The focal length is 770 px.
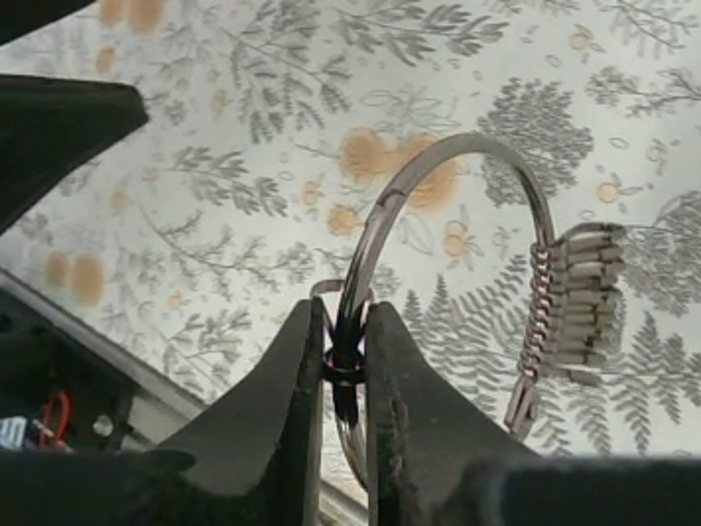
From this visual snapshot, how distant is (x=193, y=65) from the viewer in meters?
0.502

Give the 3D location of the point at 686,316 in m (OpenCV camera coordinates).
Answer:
(0.141, 0.022, 0.323)

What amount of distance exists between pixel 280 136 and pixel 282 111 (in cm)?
1.5

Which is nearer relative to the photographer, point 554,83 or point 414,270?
point 554,83

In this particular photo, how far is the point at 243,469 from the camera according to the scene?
0.073 m

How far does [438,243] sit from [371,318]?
0.854 feet

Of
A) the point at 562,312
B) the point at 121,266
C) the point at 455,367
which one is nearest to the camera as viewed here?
the point at 562,312

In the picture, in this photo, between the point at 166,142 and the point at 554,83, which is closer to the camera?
the point at 554,83

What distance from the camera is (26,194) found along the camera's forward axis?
21.6 centimetres

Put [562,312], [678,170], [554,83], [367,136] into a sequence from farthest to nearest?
[367,136], [554,83], [678,170], [562,312]

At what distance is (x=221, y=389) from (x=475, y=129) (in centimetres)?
22.7

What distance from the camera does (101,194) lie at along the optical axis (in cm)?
55.7

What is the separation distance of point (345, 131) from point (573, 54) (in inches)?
5.24

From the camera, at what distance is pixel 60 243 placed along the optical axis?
1.921ft

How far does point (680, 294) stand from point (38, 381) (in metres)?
0.437

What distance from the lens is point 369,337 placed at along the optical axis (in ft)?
0.437

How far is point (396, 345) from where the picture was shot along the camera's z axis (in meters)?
0.119

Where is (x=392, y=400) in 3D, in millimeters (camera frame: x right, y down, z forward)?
(5, 17, 97)

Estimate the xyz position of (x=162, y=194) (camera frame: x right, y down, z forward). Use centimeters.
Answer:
(-12.7, -4.7, 51.9)

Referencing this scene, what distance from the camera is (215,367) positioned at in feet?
1.597

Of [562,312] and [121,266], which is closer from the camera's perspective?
[562,312]

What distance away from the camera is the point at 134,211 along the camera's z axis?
0.535 metres

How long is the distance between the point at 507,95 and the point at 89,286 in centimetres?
34.4
